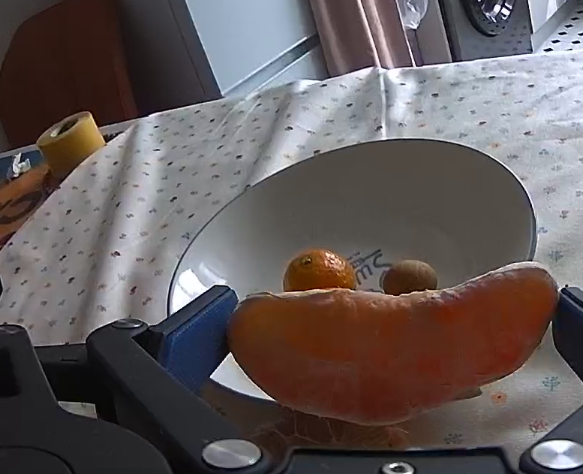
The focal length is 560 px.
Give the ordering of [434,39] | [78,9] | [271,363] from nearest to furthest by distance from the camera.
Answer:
[271,363] < [78,9] < [434,39]

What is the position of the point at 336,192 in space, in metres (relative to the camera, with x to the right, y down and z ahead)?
(0.030, -0.029, 0.369)

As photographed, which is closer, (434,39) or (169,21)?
(169,21)

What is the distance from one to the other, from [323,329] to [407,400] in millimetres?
24

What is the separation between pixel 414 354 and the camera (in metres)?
0.12

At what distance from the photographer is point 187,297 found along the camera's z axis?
31.7 centimetres

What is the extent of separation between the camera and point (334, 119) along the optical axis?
0.51 metres

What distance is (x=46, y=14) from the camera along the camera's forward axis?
3.986 feet

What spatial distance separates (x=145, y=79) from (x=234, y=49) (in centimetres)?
25.0

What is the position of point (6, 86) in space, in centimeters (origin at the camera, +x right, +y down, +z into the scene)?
(-73.7, -34.5, 124.9)

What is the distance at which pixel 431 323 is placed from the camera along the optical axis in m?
0.12

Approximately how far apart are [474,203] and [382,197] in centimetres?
6.7

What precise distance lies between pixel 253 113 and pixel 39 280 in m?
0.28

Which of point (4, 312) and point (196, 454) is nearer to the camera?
point (196, 454)

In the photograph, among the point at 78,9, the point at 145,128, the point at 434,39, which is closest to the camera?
the point at 145,128

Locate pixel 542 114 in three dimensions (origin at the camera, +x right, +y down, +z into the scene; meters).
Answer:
(0.193, -0.093, 0.394)

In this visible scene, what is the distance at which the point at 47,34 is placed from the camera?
1.20 meters

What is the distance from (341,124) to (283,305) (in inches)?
15.37

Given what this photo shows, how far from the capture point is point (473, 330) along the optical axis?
0.377ft

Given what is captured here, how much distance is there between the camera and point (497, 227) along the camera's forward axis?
0.919 ft

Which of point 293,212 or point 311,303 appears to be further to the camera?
point 293,212

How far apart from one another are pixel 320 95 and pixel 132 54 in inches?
32.93

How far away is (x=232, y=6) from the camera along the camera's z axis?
109.3 cm
